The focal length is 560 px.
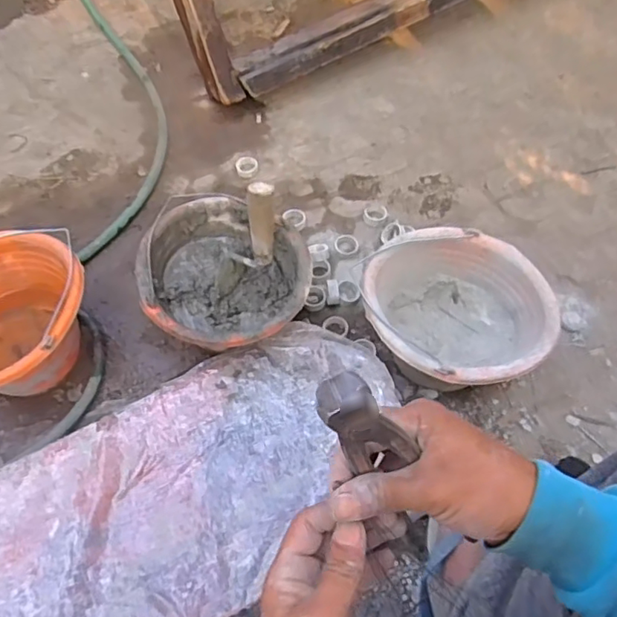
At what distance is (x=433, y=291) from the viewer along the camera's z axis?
2.954ft

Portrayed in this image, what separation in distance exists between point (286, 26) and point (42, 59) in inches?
22.57

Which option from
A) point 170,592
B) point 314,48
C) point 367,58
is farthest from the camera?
point 367,58

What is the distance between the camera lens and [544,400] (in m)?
0.88

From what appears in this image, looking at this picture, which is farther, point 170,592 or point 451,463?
point 170,592

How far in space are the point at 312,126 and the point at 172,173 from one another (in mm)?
311

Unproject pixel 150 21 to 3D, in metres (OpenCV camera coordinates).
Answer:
(-0.382, -0.694, 1.352)

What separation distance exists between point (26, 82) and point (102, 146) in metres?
0.28

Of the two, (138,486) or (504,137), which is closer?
(138,486)

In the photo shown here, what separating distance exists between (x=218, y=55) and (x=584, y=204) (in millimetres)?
765

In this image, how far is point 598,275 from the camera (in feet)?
3.29

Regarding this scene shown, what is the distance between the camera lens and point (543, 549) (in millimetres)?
308

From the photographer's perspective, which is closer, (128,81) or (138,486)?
(138,486)

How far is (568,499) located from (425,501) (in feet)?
0.25

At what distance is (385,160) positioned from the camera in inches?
44.72

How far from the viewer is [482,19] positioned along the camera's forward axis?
1397 mm

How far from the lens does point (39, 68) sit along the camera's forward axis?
126.6cm

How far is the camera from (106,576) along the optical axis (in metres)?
0.69

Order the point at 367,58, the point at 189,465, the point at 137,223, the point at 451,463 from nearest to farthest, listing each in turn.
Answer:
the point at 451,463 < the point at 189,465 < the point at 137,223 < the point at 367,58

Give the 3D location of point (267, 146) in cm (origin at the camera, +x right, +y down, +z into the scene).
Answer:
(-8.3, -33.4, 114.8)

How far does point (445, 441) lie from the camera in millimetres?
322

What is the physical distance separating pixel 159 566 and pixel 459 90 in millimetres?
1111

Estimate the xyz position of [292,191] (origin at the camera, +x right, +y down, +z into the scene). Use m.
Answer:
(-0.031, -0.229, 1.093)
